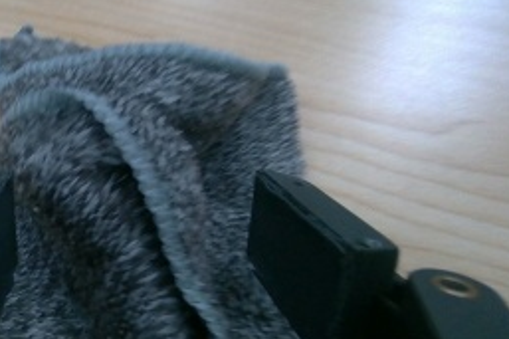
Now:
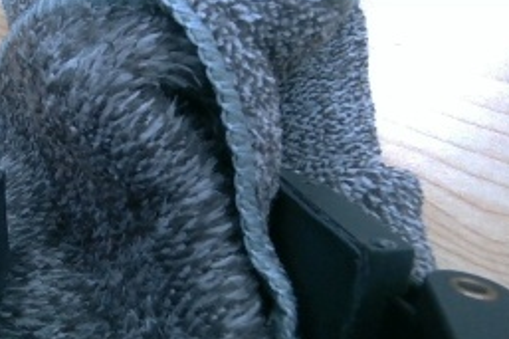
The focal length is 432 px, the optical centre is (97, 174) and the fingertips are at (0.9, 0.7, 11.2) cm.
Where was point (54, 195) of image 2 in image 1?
[45, 255]
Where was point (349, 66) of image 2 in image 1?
[283, 129]
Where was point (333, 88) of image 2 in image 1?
[270, 149]
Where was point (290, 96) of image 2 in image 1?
[236, 156]
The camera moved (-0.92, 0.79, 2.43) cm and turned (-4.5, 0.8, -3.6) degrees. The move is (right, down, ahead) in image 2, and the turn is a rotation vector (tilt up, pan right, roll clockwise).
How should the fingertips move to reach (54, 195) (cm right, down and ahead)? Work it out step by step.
Match in image 1: (45, 255)
Lens distortion: small
Without the rotation = (45, 255) rotated by (4.5, -0.8, 3.6) degrees = (36, 217)
Shift in y = 217 - 195 = 22 px
Pixels from centre = 217 - 174 = 43 px
Depth = (focal length · move down - pixels from centre · move ahead) / shift = (432 · 0.79 - 43 · 2.43) / 22 = (341.28 - 104.49) / 22 = 236.79 / 22 = 10.8 cm
Right of the camera = (x - centre x) · depth / focal length = (54 - 97) · 10.8 / 432 = -1.1 cm
Down from the camera = (y - centre y) · depth / focal length = (195 - 174) · 10.8 / 432 = 0.5 cm
Offset = (right, down, depth) - fingertips = (-1.1, 0.5, 10.8) - (0.9, 0.7, 11.2) = (-2.0, -0.2, -0.4) cm
Is that point where the fingertips would close? yes
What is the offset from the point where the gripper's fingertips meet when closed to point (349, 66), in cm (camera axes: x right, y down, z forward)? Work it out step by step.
Match in image 1: (283, 129)
Lens distortion: small
Without the rotation = (283, 129) rotated by (4.5, -0.8, 3.6) degrees = (281, 106)
Shift in x = 281 - 349 = -68 px
Pixels from centre = 281 - 97 = 184 px
Depth = (focal length · move right - pixels from centre · move ahead) / shift = (432 · (-0.92) - 184 · 2.43) / (-68) = (-397.44 - 447.12) / (-68) = -844.56 / (-68) = 12.4 cm
Right of the camera = (x - centre x) · depth / focal length = (349 - 97) · 12.4 / 432 = 7.2 cm
Down from the camera = (y - centre y) · depth / focal length = (66 - 174) · 12.4 / 432 = -3.1 cm
Offset = (right, down, depth) - fingertips = (7.2, -3.1, 12.4) - (0.9, 0.7, 11.2) = (6.3, -3.8, 1.2) cm
Is that point where the fingertips would close? no
